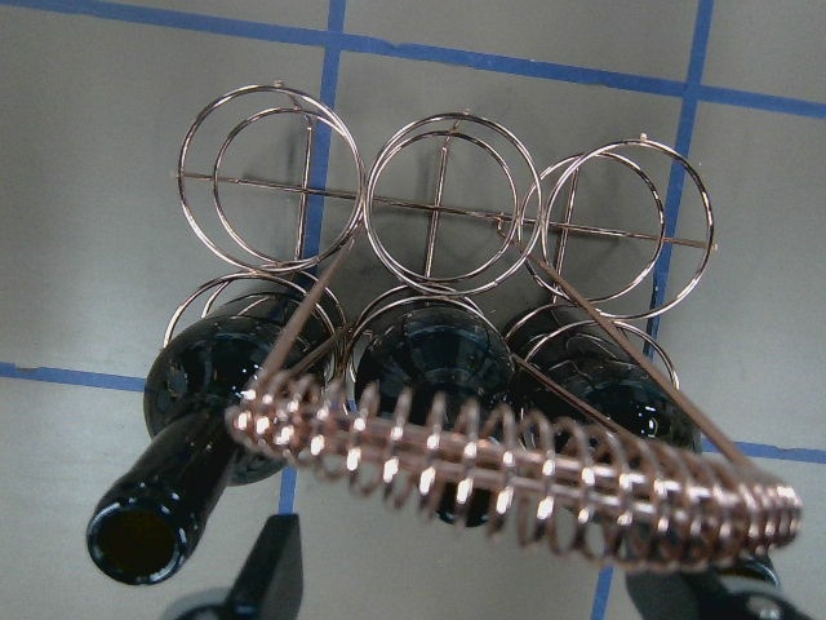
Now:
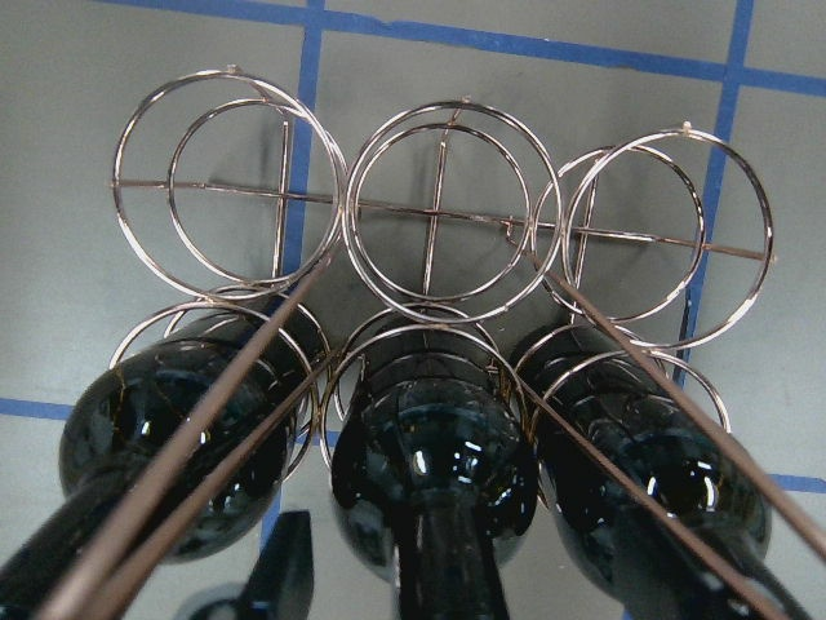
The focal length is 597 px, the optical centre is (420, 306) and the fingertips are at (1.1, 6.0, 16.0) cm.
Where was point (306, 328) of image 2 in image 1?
[329, 303]
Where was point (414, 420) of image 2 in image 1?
[423, 339]
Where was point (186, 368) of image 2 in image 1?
[239, 331]
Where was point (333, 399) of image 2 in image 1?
[348, 367]
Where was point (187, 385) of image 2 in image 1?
[242, 344]
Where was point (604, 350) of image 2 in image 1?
[577, 321]
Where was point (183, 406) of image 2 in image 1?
[240, 359]
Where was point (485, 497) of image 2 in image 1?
[484, 393]
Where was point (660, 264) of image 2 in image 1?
[629, 255]
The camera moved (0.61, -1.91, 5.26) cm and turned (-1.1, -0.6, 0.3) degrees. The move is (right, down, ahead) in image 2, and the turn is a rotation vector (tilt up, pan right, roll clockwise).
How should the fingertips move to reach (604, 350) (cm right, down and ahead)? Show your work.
Same point in image 1: (577, 321)
Lens distortion: small
With the camera's turn undone = (577, 321) rotated by (1.1, 0.6, -0.3) degrees = (584, 309)
Shift in y = 309 - 350 = -41 px
Pixels from centre = 309 - 306 = 3 px
Depth = (focal length * move down - pixels from centre * move ahead) / shift = (597 * (-1.91) - 3 * 5.26) / (-41) = (-1140.27 - 15.78) / (-41) = -1156.05 / (-41) = 28.2 cm
Right of the camera = (x - centre x) * depth / focal length = (604 - 420) * 28.2 / 597 = 8.7 cm
Down from the camera = (y - centre y) * depth / focal length = (350 - 306) * 28.2 / 597 = 2.1 cm
Offset = (right, down, depth) - fingertips = (8.7, 2.1, 28.2) - (1.1, 6.0, 16.0) = (7.6, -3.9, 12.2) cm
Between the fingers? no
